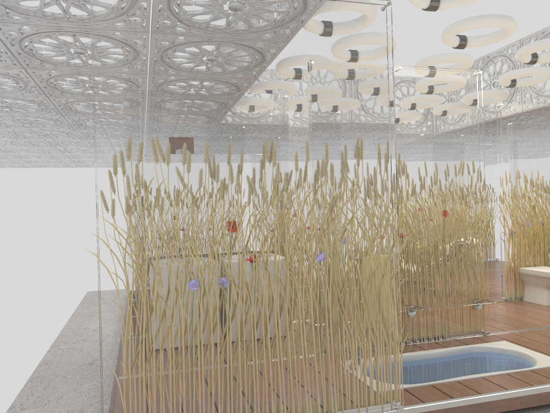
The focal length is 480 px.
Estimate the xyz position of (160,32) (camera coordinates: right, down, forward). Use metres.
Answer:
(-0.63, -0.96, 2.64)

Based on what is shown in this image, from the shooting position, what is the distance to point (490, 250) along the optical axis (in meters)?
10.6

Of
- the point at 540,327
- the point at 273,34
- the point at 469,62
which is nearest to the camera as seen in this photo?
the point at 273,34

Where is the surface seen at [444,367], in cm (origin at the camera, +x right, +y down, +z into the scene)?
(140, 133, 393)

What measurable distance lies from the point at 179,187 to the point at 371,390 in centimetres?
171

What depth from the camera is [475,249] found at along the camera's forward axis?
464 cm

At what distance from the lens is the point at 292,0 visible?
2.85 meters

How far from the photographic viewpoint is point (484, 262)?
15.3 feet

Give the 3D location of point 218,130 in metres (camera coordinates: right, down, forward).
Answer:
(-0.32, -0.43, 2.72)

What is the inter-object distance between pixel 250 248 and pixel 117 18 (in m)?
1.46

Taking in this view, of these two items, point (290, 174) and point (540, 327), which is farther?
point (540, 327)

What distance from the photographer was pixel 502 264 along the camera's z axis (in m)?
6.31

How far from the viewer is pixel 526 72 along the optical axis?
6.42 metres

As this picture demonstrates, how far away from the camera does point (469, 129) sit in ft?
15.2

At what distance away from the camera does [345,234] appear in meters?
2.92

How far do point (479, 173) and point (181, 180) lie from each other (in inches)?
127

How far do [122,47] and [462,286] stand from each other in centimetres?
371

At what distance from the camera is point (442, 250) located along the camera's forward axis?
14.9ft

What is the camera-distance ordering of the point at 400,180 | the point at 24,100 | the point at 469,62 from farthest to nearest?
the point at 24,100 > the point at 469,62 > the point at 400,180

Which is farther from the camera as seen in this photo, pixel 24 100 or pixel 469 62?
pixel 24 100

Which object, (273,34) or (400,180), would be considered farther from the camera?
(400,180)

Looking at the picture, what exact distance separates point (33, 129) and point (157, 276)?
690 cm

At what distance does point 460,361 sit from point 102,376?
2.98 metres
